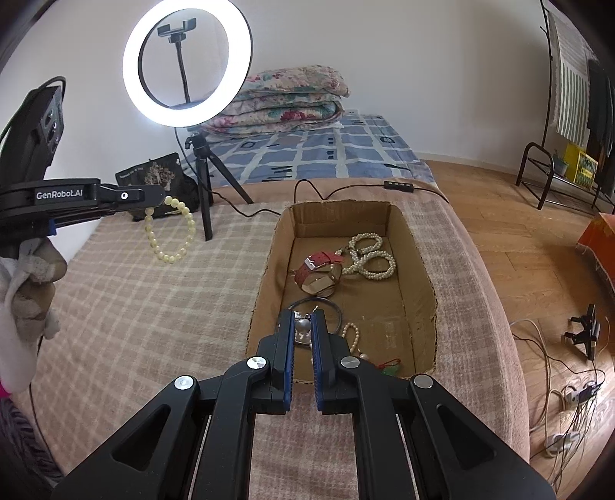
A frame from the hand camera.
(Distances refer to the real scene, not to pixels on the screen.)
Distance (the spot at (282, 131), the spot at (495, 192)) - 130.6 cm
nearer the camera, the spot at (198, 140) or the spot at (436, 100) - the spot at (198, 140)
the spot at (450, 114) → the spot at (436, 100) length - 13.5 cm
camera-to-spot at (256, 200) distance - 50.7 cm
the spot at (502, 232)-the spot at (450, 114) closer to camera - the spot at (502, 232)
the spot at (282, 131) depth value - 101.6 cm
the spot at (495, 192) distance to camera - 106.3 cm
